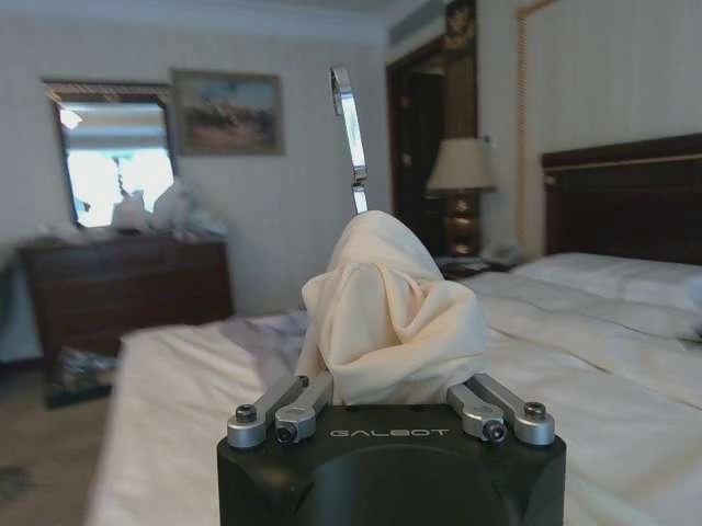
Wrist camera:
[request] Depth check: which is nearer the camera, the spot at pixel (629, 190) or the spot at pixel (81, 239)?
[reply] the spot at pixel (629, 190)
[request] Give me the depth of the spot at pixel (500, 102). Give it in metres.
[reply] 2.60m
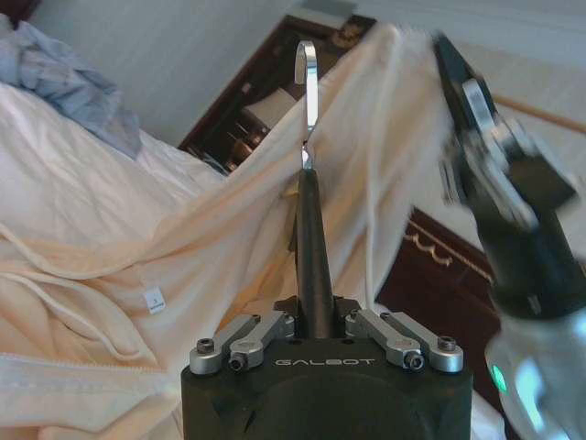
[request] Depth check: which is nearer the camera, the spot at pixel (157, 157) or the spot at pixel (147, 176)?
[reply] the spot at pixel (147, 176)
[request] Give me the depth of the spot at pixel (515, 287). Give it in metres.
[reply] 0.26m
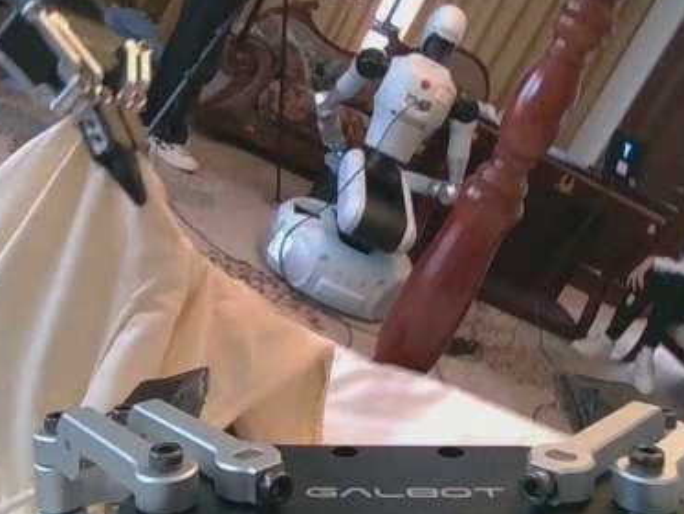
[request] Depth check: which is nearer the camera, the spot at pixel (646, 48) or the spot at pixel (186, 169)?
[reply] the spot at pixel (186, 169)
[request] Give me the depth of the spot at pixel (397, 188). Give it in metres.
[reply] 2.63m
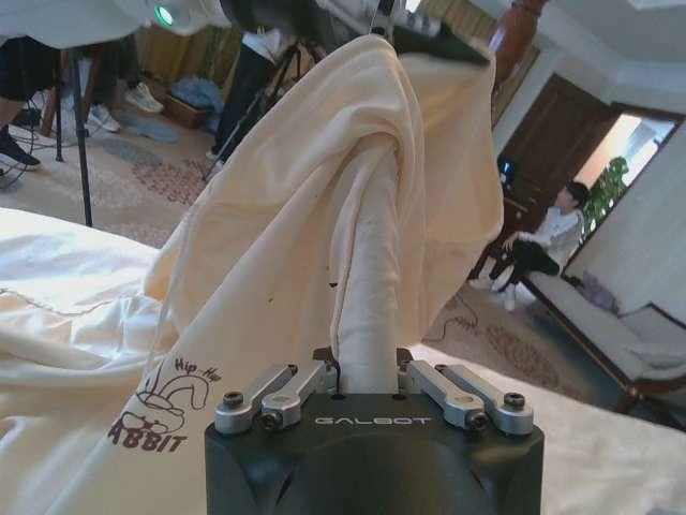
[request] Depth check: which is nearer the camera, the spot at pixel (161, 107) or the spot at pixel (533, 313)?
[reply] the spot at pixel (161, 107)
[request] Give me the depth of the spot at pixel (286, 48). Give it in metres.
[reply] 2.82m
